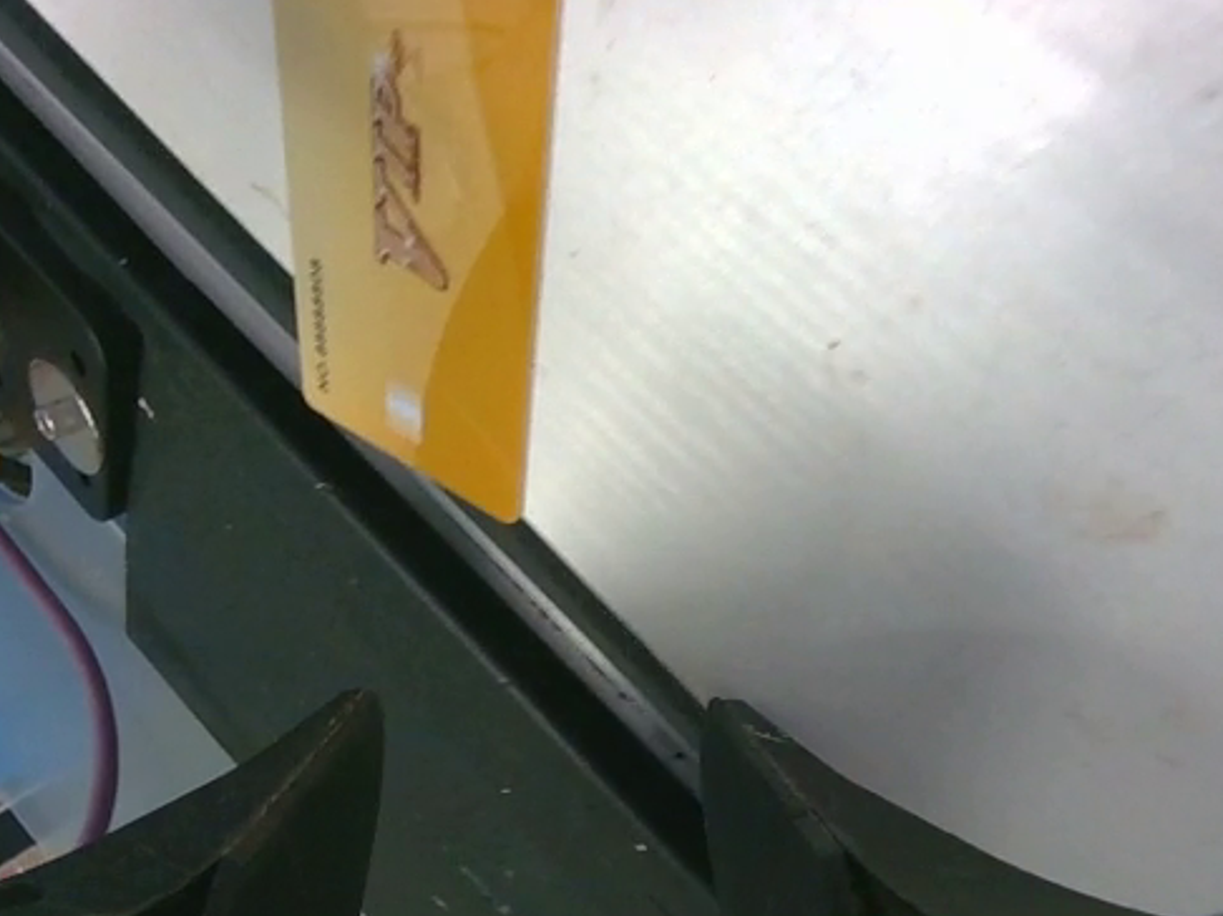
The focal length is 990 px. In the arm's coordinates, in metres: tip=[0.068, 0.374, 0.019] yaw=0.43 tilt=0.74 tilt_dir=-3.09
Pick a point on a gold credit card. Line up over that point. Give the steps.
Gold credit card: at (418, 89)
Going straight down, the gripper lands at: (644, 631)
Offset right in the picture ≈ -0.038 m
Offset up in the picture ≈ 0.079 m
Picture right, in the arm's axes = (cos(yaw), sin(yaw)) = (cos(0.43), sin(0.43)) = (0.909, 0.417)
Picture up, in the arm's axes = (-sin(yaw), cos(yaw)) = (-0.417, 0.909)
Move = offset right × picture right + offset up × picture up = -0.038 × (0.909, 0.417) + 0.079 × (-0.417, 0.909) = (-0.067, 0.056) m
Goal = tip + move = (0.068, 0.374) + (-0.067, 0.056) = (0.001, 0.430) m
Distance to move = √((-0.067)² + 0.056²) = 0.087 m
Lined up before the move (within 0.02 m)? 0.087 ≥ 0.02, so no
